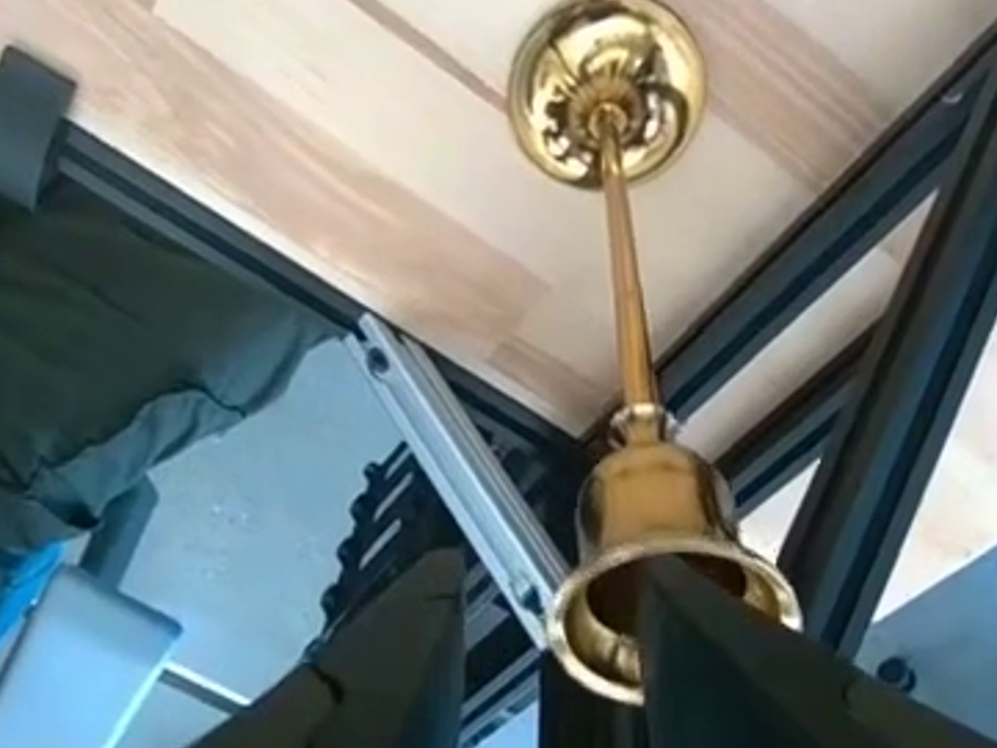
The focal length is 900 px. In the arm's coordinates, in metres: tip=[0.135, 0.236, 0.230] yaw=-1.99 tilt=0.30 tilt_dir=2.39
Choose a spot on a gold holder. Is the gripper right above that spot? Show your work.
Gold holder: at (611, 67)
Spot straight below the gripper: (573, 75)
Offset right in the picture ≈ 0.012 m
Offset up in the picture ≈ 0.002 m
Picture right, in the arm's axes = (cos(yaw), sin(yaw)) = (cos(-1.99), sin(-1.99)) = (-0.407, -0.913)
Picture up, in the arm's axes = (-sin(yaw), cos(yaw)) = (0.913, -0.407)
Move = offset right · picture right + offset up · picture up = 0.012 · (-0.407, -0.913) + 0.002 · (0.913, -0.407) = (-0.003, -0.012) m
Goal = tip + move = (0.135, 0.236) + (-0.003, -0.012) = (0.132, 0.224) m
Distance to move = √((-0.003)² + (-0.012)²) = 0.012 m
Lined up (within 0.02 m)? 0.012 < 0.02, so yes
